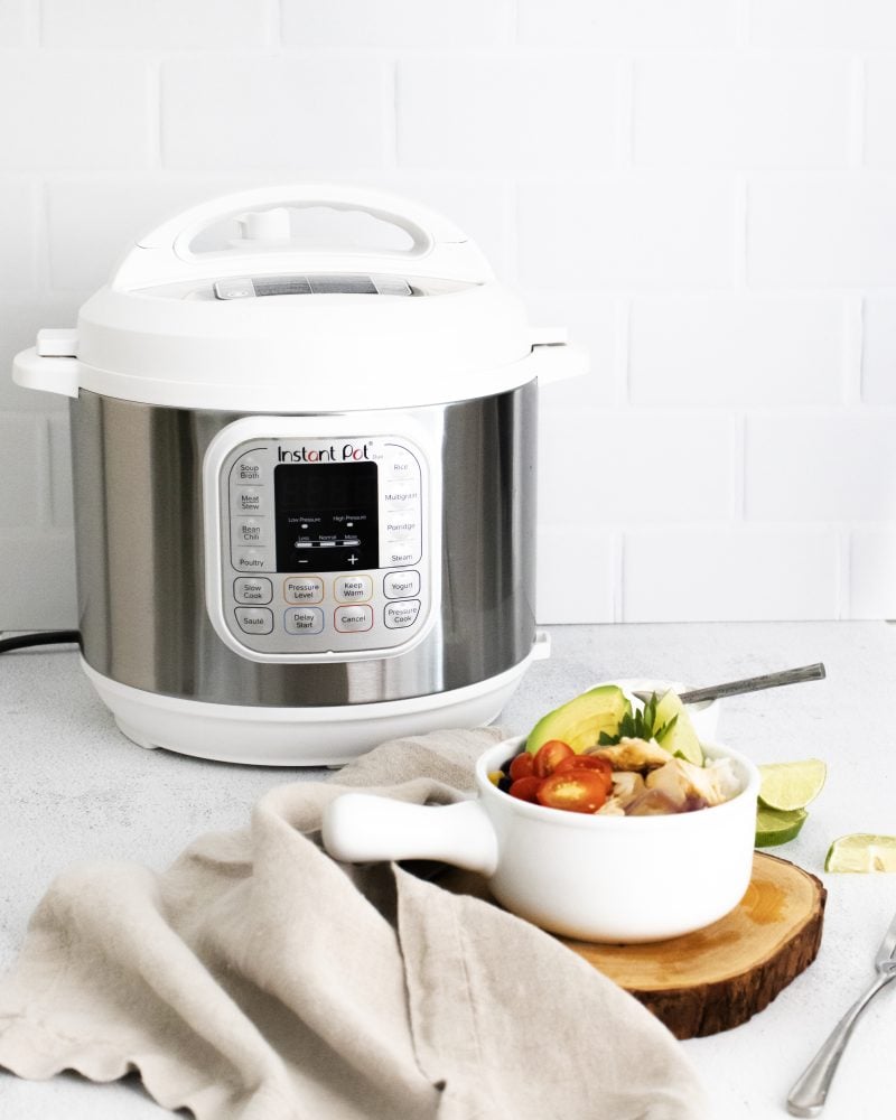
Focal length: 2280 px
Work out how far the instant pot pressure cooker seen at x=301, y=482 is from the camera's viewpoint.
Looking through the camera, the instant pot pressure cooker seen at x=301, y=482 is about 1.28 meters away.

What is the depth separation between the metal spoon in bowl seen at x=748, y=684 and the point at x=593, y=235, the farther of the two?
The offset in depth of the point at x=593, y=235 relative to the metal spoon in bowl seen at x=748, y=684 is 0.37 meters.

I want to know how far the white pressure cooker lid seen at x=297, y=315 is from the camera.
From the lens, the white pressure cooker lid seen at x=297, y=315 is about 1.27 meters away.

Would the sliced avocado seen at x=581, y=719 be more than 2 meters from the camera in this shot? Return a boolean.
False

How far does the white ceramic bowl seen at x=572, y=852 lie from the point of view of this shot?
The depth of the white ceramic bowl seen at x=572, y=852 is 1.07 meters.

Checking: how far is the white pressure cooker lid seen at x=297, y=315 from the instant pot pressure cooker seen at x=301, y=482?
Measured in 3D, the distance from the white pressure cooker lid seen at x=297, y=315 to the instant pot pressure cooker seen at x=301, y=482 is 0.09 meters.

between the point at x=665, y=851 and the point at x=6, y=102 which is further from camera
Comparing the point at x=6, y=102 and the point at x=665, y=851, the more distant object is the point at x=6, y=102.

